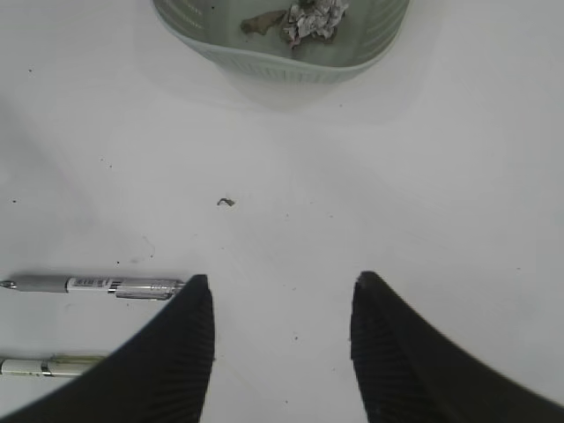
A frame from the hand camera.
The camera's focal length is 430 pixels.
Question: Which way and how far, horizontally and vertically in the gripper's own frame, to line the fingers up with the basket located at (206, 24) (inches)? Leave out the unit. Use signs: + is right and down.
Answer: (-2.0, -2.1)

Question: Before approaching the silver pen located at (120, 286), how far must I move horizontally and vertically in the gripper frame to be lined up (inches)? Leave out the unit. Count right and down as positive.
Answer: (-4.7, 5.1)

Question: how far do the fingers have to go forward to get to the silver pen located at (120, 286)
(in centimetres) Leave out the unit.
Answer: 18.0

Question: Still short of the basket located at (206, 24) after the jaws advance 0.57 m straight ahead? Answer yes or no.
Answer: No.

